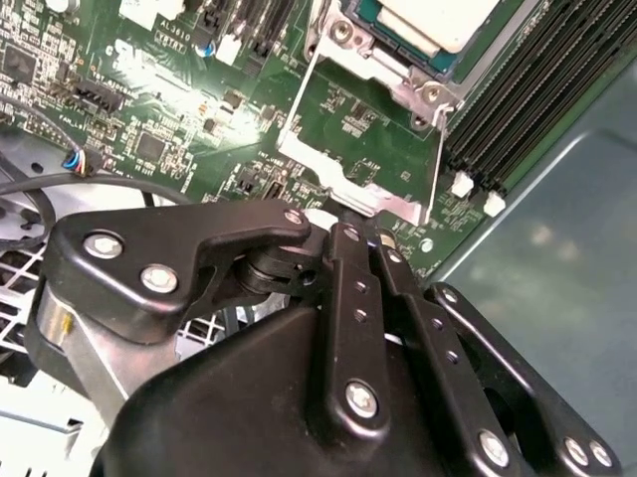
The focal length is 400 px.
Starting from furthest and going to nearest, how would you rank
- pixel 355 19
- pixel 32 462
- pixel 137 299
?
pixel 32 462, pixel 355 19, pixel 137 299

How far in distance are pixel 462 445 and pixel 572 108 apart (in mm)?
171

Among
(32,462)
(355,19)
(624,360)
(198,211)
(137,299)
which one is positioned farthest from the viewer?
(32,462)

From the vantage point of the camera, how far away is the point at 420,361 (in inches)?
3.35

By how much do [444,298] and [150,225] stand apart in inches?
3.27

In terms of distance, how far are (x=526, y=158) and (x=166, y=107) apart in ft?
0.55

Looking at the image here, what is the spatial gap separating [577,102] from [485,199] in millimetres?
58

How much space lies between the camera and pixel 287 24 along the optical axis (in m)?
0.15

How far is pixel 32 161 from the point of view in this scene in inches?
7.73

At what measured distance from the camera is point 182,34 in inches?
6.18

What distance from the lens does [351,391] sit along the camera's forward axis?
6.3cm

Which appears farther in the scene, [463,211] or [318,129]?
[463,211]

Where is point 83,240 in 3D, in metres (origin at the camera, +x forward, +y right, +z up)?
(0.069, -0.041, -0.001)

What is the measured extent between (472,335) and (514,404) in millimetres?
19

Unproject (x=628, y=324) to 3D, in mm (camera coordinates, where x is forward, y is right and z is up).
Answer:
(127, 102, -29)

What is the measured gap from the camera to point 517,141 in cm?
18.3

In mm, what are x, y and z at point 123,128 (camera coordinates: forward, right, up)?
(177, -87, 49)

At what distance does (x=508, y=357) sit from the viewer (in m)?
0.10

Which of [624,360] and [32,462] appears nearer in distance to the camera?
[624,360]

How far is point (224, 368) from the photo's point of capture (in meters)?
0.06

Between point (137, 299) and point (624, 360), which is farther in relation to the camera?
point (624, 360)

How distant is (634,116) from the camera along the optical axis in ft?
0.52

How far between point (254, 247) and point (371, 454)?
0.06 m
